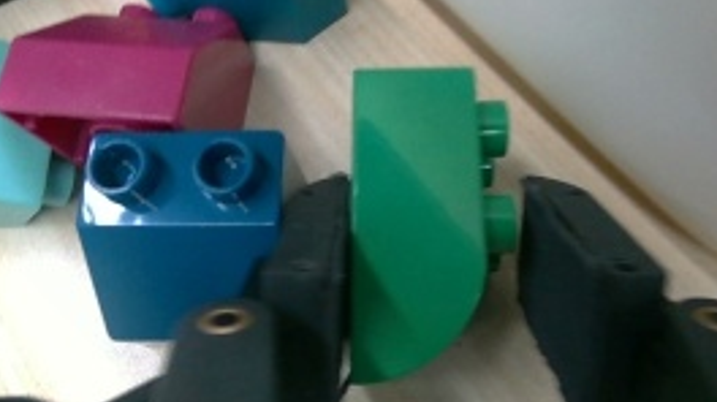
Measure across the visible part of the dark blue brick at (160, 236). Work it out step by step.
Physical size ≈ 2.5 cm
Edge pixels: (80, 236), (275, 236)
Apparent size = 275 - 80 = 195 px
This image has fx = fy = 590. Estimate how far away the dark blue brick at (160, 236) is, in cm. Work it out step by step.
Depth = focal length · physical size / apparent size = 590 · 2.5 / 195 = 7.6 cm
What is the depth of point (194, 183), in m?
0.074
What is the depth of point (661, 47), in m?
0.082
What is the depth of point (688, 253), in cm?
11.4
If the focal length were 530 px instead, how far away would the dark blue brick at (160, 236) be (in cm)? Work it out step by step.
Depth = focal length · physical size / apparent size = 530 · 2.5 / 195 = 6.8 cm
